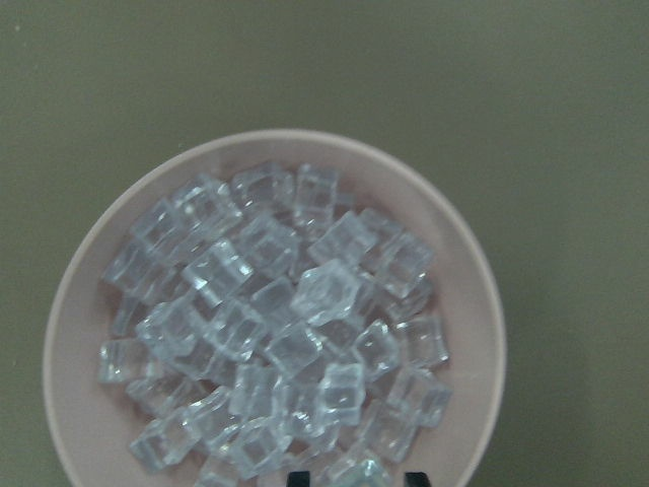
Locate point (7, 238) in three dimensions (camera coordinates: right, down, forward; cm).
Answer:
(-19.7, -0.5, 29.2)

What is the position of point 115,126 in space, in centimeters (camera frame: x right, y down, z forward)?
(-13.0, -7.4, 29.1)

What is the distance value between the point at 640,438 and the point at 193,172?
0.33 meters

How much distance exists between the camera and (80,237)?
294 mm

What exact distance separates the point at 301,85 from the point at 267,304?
5.59 inches

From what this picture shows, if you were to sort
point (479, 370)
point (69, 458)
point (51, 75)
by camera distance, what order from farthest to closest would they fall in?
1. point (51, 75)
2. point (479, 370)
3. point (69, 458)

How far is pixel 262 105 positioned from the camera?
293 millimetres

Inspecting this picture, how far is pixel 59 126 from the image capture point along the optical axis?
11.41 inches

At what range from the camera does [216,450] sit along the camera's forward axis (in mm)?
240

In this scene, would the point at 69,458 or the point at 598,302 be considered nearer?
the point at 69,458

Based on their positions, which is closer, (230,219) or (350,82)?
(230,219)

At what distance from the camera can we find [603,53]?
29.7 centimetres

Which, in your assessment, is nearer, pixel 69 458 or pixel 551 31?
pixel 69 458

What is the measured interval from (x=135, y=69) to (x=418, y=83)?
0.574ft

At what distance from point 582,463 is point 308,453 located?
7.60 inches

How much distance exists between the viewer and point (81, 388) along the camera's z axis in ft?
0.69

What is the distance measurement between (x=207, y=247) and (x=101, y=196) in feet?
0.37

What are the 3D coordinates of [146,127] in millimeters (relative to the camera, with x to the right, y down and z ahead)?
(-110, -74, 291)

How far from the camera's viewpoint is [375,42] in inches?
11.51

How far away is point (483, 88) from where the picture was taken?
296 millimetres

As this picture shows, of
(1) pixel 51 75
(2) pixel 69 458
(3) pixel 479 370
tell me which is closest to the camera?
(2) pixel 69 458

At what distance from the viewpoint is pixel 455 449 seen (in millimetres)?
220

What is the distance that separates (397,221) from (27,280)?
0.756ft
